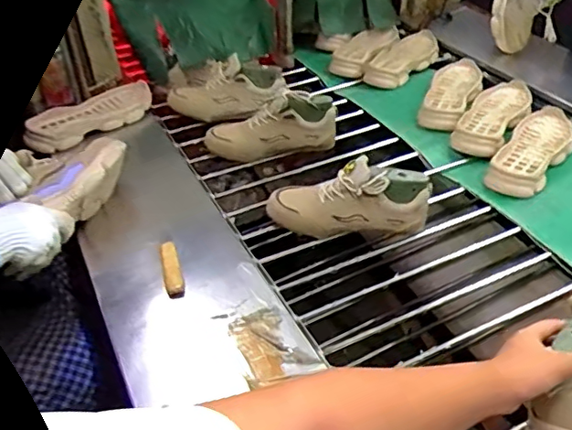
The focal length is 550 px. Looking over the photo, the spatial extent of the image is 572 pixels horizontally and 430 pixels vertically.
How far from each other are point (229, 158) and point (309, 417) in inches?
30.37

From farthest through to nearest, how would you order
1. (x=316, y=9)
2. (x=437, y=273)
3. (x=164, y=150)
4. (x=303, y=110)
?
1. (x=316, y=9)
2. (x=437, y=273)
3. (x=164, y=150)
4. (x=303, y=110)

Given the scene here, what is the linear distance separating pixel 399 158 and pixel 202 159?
0.407m

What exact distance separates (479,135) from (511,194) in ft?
0.546

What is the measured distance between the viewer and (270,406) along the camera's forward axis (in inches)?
16.30

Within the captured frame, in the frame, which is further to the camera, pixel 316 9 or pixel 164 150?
pixel 316 9

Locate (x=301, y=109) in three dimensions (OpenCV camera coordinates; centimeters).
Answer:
(3.1, -20.1, 105.7)

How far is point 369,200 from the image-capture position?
2.969ft

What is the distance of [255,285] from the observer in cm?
83.4

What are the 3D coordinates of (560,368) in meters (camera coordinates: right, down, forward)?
(0.277, 0.154, 0.558)

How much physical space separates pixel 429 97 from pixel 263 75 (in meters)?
0.365

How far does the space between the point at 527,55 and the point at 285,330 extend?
3.419ft

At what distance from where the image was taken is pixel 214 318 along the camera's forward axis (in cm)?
77.8

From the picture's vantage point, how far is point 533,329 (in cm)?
62.5

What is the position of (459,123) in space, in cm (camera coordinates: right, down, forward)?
(35.8, -18.8, 114.5)

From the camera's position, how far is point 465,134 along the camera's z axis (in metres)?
1.131

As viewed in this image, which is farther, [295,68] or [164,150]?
[295,68]

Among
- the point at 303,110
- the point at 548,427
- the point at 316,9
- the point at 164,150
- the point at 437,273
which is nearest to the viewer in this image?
the point at 548,427

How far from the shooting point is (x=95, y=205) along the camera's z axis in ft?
2.998

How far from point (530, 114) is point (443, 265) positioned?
1.270 feet

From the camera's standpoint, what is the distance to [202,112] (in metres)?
1.215

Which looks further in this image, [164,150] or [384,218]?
[164,150]

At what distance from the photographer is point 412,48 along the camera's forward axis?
1.414 m
